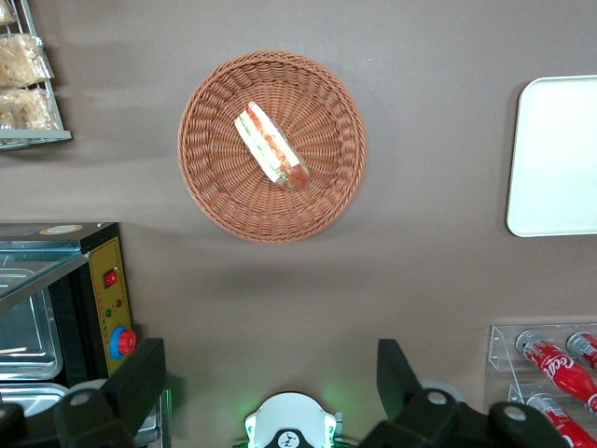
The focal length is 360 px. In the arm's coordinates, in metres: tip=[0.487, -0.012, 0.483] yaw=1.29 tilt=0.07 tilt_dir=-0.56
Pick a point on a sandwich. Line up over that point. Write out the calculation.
Sandwich: pixel (272, 147)
Going straight down, the gripper lands at: (297, 196)
Gap right in the picture ≈ -0.032 m
Gap up in the picture ≈ 0.085 m
Picture right, in the arm's axes = (cos(yaw), sin(yaw)) = (cos(1.29), sin(1.29)) = (0.277, 0.961)
Picture up, in the arm's axes = (-sin(yaw), cos(yaw)) = (-0.961, 0.277)
Move = gap right * picture right + gap up * picture up = -0.032 * (0.277, 0.961) + 0.085 * (-0.961, 0.277) = (-0.091, -0.007) m
Goal = tip + move = (0.487, -0.012) + (-0.091, -0.007) = (0.396, -0.019) m
Length of the move = sqrt((-0.091)^2 + (-0.007)^2) = 0.091 m
Lined up to begin with (within 0.02 m)? 0.091 >= 0.02, so no
